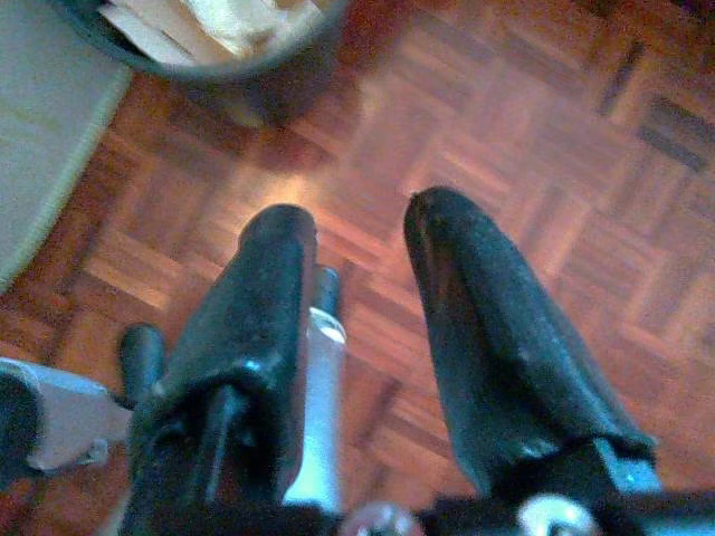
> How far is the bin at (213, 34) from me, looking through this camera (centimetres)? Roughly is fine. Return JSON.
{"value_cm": 52}
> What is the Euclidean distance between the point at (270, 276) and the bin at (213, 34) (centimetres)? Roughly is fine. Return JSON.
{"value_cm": 55}
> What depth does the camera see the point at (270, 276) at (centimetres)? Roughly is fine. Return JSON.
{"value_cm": 7}
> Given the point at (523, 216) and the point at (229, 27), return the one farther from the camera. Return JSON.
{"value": "point at (523, 216)"}
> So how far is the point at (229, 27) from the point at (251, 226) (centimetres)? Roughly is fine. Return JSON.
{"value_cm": 53}
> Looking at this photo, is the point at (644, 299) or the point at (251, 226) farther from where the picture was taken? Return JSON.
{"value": "point at (644, 299)"}
